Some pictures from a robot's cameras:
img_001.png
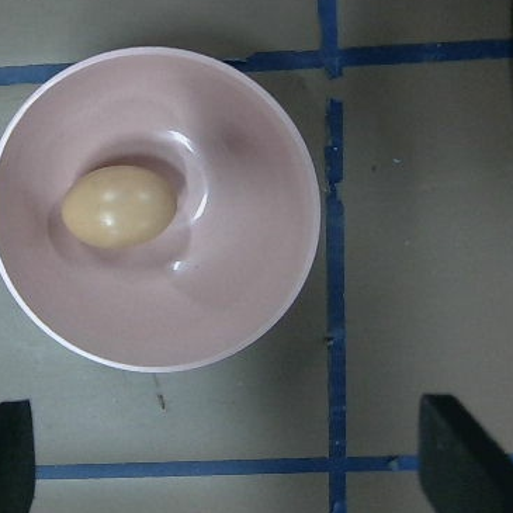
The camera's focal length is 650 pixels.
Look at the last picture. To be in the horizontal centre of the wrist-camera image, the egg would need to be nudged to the right.
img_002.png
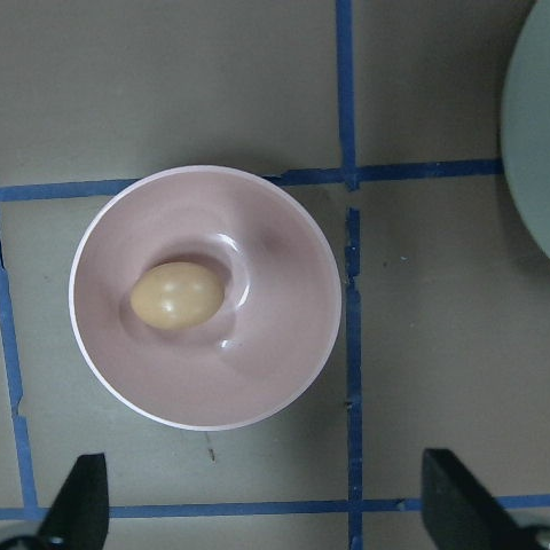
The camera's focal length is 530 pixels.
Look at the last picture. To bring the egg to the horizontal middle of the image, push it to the right.
